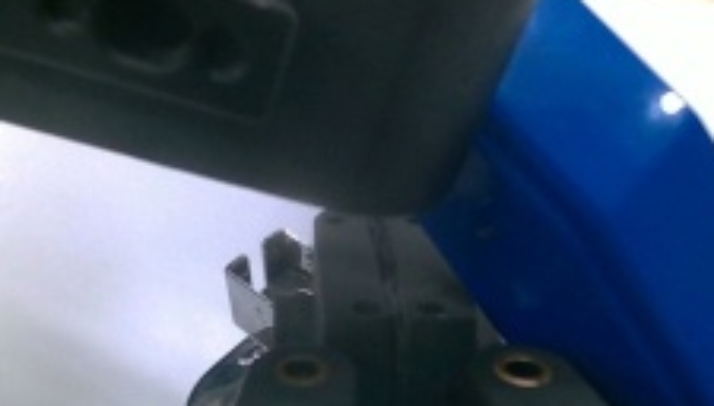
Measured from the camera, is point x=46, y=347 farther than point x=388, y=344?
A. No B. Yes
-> B
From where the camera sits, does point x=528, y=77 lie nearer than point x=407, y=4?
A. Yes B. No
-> B
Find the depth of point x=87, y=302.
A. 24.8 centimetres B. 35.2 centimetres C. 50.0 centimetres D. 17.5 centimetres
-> D
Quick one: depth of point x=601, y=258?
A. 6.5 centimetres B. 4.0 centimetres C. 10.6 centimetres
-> A
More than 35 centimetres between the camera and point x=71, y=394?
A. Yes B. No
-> B
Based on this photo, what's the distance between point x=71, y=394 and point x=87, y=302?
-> 2.9 centimetres.
